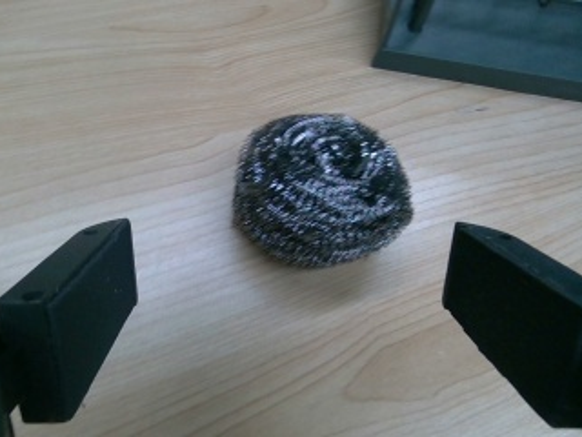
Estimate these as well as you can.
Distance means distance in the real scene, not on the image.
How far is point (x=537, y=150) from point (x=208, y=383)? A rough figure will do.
Roughly 8 inches.

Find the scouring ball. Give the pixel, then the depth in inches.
(x=322, y=190), 6 inches

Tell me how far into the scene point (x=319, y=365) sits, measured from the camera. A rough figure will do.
Roughly 6 inches.

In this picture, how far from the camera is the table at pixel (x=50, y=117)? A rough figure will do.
Roughly 7 inches.

